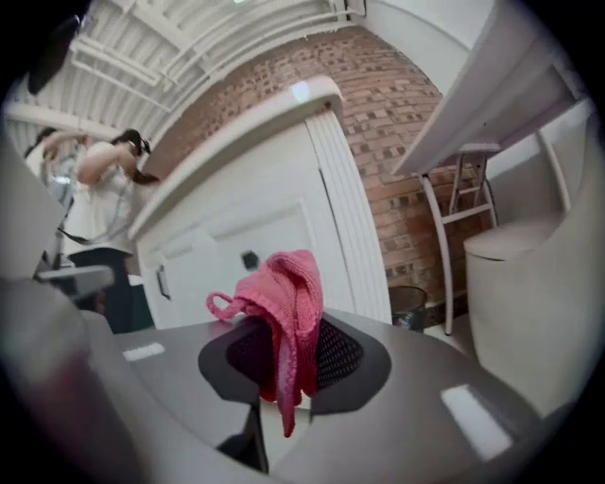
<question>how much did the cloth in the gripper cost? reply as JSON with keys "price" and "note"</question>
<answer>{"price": null, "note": "can't tell the price from a photo"}</answer>
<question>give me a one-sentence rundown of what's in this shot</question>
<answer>A fisheye wrist-camera view of a gripper holding a pink cloth in front of a white cabinet, with people standing off to the left.</answer>
<question>Is the cabinet seen at (256, 218) in excess of 20 inches from the lens? Return a boolean.</question>
<answer>false</answer>
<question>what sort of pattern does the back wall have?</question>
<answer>It has a brick pattern in mixed reddish-brown and tan tones.</answer>
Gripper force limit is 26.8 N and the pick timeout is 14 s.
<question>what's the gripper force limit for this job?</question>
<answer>The gripper force limit is 26.8 N.</answer>
<question>Does the surface at (268, 156) or the cloth seen at (288, 303) sit farther from the camera?</question>
<answer>the surface at (268, 156)</answer>
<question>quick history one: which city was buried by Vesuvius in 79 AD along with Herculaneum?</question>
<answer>Pompeii was buried in that eruption.</answer>
